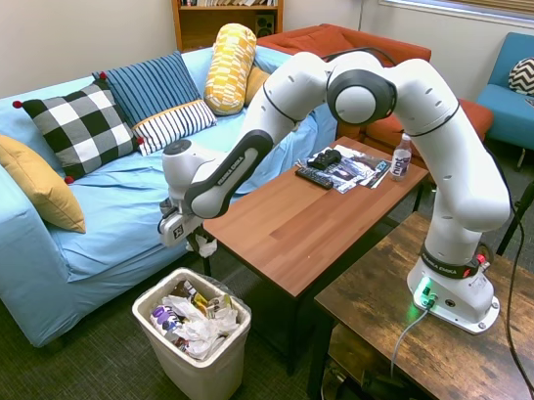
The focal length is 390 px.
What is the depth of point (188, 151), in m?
0.891
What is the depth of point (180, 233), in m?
0.996
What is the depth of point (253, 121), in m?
0.790
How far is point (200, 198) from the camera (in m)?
0.838
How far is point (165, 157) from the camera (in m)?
0.896
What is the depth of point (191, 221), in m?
1.017
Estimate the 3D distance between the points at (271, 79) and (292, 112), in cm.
8.1
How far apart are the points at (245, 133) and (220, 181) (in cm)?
11.6
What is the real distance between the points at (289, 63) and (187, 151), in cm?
31.0
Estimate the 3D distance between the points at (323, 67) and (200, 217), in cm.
52.4
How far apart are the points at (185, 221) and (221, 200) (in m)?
0.207
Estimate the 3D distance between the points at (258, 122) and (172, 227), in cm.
36.7
